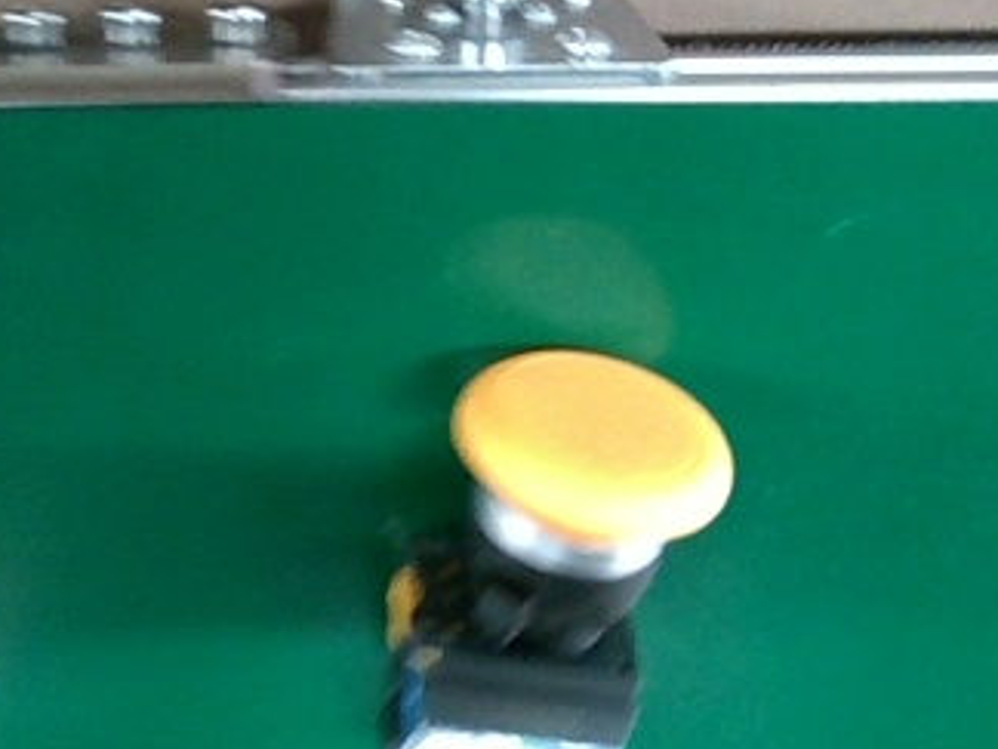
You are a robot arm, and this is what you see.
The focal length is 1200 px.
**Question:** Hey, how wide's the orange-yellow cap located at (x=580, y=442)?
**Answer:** 0.028 m

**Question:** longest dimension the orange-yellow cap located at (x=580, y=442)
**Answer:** 0.040 m

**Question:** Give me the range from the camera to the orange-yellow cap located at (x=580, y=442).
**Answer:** 0.176 m

